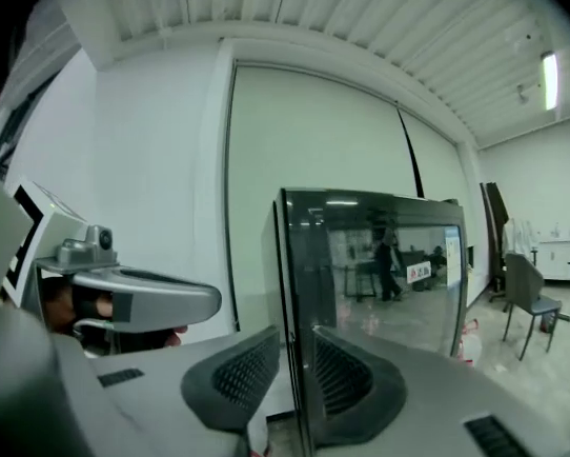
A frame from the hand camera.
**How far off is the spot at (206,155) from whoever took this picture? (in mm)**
684

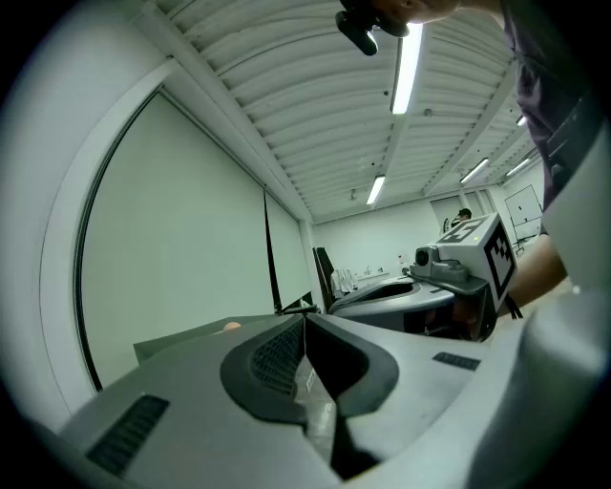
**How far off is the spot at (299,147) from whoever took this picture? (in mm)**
1904

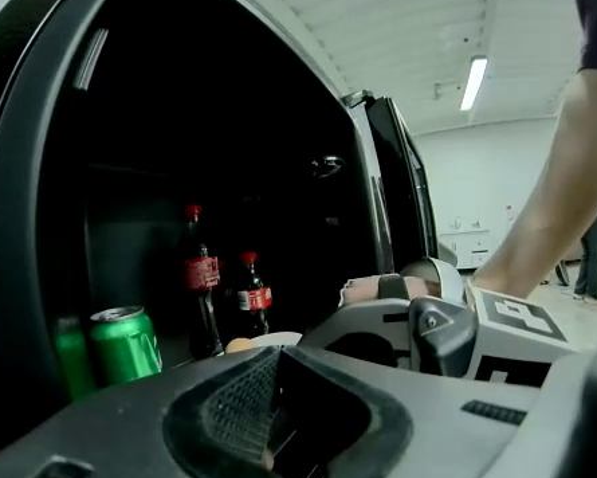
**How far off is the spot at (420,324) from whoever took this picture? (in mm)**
99

